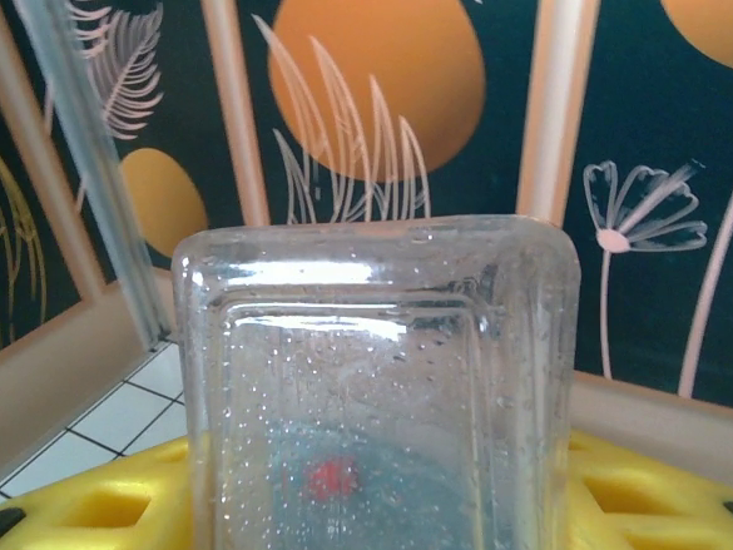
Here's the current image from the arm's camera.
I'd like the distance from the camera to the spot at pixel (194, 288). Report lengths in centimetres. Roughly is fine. 6 centimetres.
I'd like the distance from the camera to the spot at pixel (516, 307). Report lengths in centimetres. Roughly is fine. 6 centimetres.
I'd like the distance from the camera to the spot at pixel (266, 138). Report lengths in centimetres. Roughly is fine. 58 centimetres.
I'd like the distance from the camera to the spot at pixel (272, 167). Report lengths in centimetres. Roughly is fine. 59 centimetres.
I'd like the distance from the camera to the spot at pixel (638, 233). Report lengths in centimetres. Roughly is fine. 45 centimetres.
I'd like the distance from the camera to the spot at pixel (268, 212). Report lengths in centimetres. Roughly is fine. 63 centimetres.
